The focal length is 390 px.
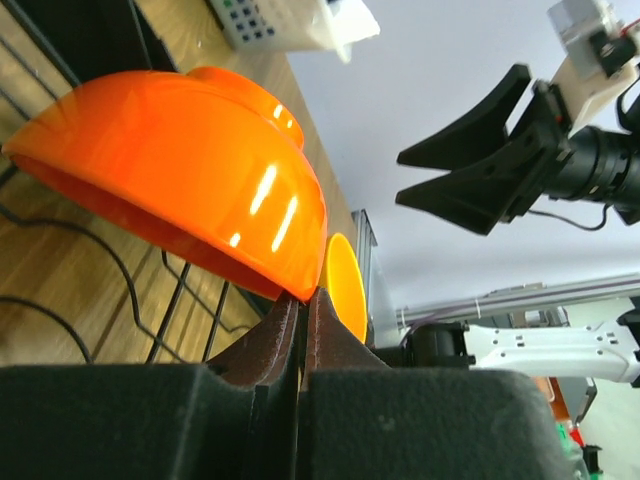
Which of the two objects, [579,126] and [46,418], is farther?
[579,126]

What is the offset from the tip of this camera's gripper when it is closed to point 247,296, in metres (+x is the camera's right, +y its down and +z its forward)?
(-0.053, 0.022, 0.161)

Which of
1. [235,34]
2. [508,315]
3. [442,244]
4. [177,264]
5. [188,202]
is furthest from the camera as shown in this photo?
[508,315]

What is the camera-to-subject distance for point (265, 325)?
103mm

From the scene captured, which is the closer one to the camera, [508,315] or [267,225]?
[267,225]

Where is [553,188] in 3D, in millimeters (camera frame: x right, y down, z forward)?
(180, -44, 302)

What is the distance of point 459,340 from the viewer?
0.513 metres

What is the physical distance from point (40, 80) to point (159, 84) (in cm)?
10.9

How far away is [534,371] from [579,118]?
0.352 meters

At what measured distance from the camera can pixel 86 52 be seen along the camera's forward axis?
0.154 metres

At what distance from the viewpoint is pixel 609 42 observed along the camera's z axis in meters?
0.225

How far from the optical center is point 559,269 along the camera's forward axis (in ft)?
2.629

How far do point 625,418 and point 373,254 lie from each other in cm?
226.8

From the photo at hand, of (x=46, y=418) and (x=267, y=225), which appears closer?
(x=46, y=418)

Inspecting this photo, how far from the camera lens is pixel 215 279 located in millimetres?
278

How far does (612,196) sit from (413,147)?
0.160m

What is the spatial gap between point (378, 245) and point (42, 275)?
0.704 m

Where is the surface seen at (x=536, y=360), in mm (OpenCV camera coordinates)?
(266, 144, 482)

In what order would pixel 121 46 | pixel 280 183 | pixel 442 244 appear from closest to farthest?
pixel 280 183
pixel 121 46
pixel 442 244

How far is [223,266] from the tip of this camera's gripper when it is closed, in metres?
0.053

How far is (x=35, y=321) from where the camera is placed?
155mm

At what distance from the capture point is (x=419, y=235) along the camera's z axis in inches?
31.18

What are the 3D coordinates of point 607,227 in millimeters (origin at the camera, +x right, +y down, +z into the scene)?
(527, -32, 717)

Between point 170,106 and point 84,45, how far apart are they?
0.260ft

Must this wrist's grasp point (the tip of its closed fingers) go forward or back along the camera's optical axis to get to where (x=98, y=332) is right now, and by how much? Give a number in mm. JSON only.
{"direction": "forward", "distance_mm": 32}

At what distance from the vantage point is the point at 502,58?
553mm

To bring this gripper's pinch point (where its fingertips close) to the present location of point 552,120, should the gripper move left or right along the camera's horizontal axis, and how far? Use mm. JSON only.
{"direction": "right", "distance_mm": 162}
